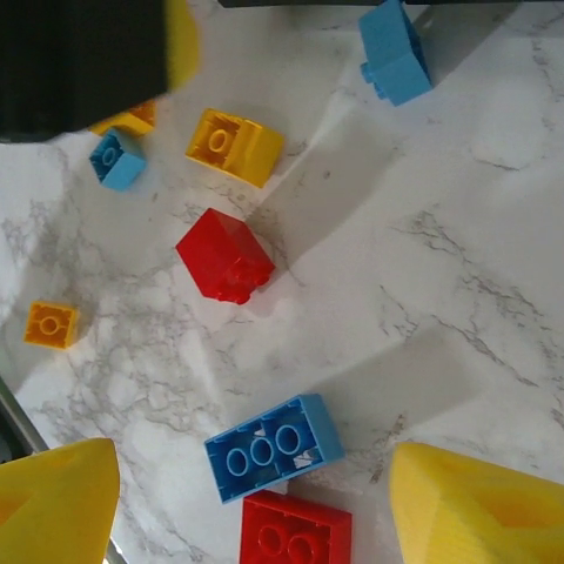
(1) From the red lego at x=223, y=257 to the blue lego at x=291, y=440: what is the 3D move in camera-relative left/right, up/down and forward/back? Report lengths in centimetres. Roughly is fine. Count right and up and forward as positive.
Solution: [+3, -9, -2]
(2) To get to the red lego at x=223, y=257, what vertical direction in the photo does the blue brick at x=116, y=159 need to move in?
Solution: down
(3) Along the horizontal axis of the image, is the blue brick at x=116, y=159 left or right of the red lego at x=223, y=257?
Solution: left
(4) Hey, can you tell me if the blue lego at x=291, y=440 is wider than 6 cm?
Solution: no
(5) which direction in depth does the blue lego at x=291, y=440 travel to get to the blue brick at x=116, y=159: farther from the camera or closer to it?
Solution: farther
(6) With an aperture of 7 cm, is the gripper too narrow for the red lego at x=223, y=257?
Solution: no
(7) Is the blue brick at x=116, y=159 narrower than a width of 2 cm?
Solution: no
